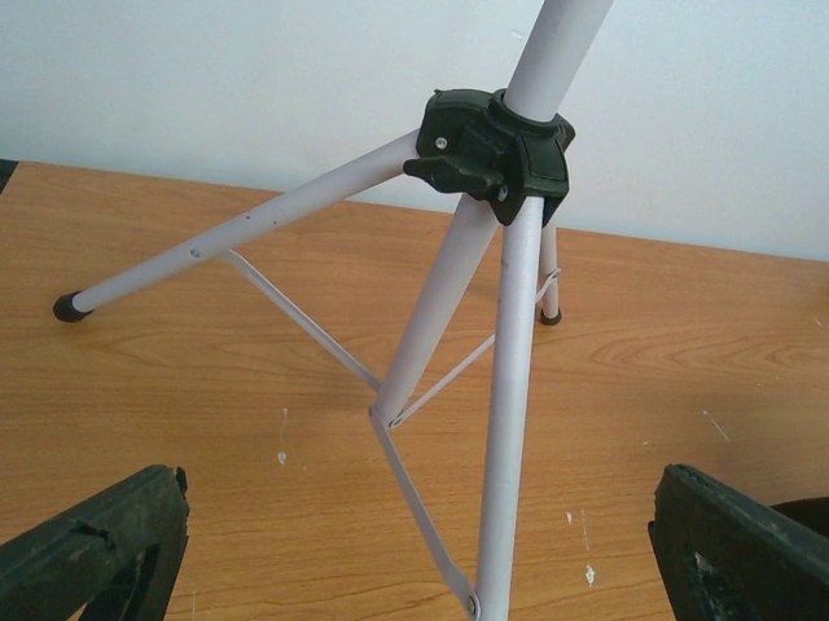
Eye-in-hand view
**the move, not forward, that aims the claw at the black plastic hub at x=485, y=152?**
right by 2.2 centimeters, up by 4.9 centimeters

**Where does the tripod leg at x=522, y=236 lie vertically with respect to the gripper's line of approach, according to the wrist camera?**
up by 2.3 centimeters

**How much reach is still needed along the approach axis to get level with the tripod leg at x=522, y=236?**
9.5 centimeters

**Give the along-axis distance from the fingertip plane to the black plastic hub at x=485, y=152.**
10.3 centimeters

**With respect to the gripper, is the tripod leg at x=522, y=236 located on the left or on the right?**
right

